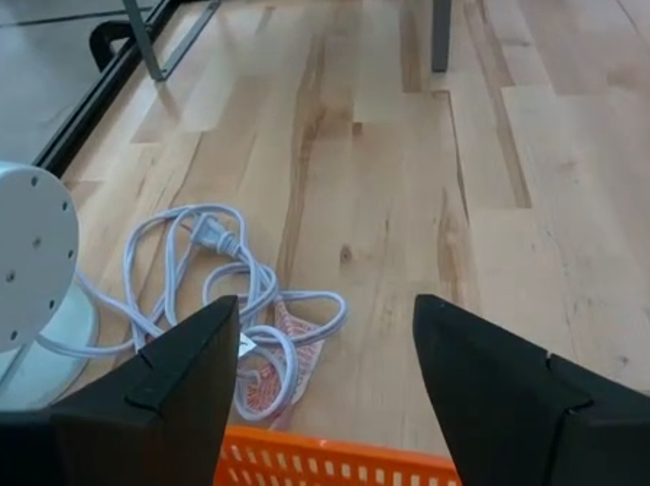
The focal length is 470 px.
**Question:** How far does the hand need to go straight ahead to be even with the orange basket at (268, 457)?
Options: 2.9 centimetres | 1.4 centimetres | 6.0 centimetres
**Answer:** 6.0 centimetres

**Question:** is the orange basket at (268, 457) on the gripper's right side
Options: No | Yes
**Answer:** No

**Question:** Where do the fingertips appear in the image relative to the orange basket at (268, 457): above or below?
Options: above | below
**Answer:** above

